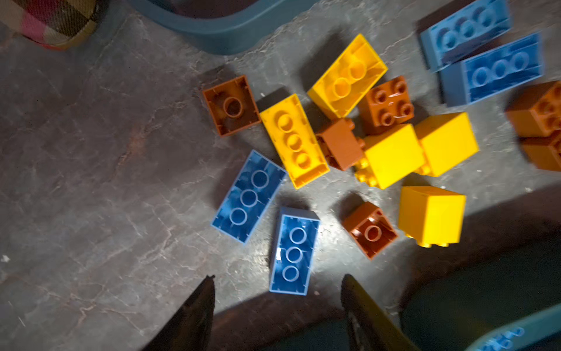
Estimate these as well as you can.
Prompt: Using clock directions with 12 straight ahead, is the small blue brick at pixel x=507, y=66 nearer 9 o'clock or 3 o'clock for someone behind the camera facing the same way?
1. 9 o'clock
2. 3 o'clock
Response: 2

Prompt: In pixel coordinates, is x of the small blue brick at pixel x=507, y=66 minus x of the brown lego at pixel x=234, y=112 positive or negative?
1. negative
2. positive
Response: 2

